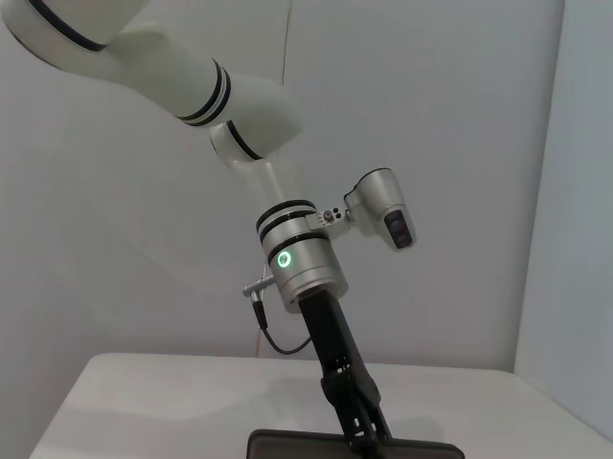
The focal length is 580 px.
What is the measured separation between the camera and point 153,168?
76.0 cm

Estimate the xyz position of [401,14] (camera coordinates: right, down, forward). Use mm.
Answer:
(119, -290, 781)

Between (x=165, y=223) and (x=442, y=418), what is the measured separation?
1.407 feet

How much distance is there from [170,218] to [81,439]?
30.2 cm

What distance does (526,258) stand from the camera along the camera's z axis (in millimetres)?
861

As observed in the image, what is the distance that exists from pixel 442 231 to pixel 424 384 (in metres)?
0.216

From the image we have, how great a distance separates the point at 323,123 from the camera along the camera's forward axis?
30.86 inches

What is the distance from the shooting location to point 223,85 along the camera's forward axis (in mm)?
481

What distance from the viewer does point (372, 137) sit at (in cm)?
79.8

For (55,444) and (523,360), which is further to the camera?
(523,360)

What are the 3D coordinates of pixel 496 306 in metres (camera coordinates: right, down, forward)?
(0.274, 0.113, 0.870)

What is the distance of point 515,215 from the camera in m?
0.849

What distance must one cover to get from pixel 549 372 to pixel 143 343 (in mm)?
556

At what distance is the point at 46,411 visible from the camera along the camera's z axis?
0.793 metres

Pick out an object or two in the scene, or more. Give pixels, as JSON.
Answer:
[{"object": "case", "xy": [302, 448]}]

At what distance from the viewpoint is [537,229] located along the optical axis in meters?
0.839

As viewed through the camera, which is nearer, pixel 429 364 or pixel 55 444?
pixel 55 444

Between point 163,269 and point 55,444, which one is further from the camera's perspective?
point 163,269
